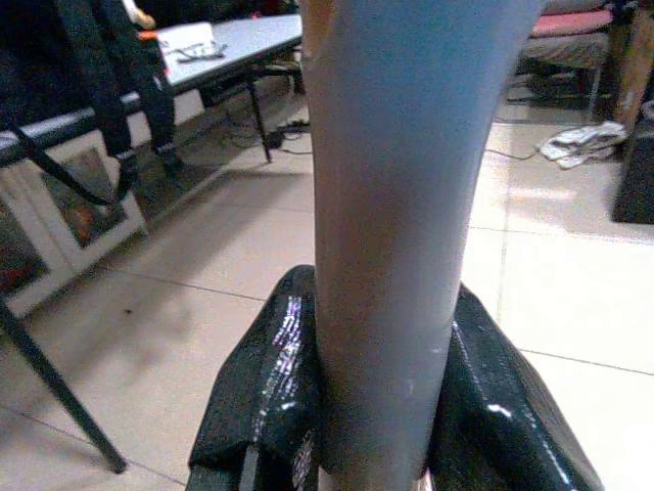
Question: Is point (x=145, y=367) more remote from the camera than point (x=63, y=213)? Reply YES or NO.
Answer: NO

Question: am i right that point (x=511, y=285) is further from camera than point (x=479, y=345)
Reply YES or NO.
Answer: YES

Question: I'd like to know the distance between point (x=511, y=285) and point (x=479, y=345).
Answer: Approximately 109.3 centimetres.

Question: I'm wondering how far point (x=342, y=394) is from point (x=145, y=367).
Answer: Roughly 106.2 centimetres.

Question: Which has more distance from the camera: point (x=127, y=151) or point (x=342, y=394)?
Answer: The more distant is point (x=127, y=151).

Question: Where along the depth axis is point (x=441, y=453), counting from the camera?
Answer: Maybe 6.2 centimetres.

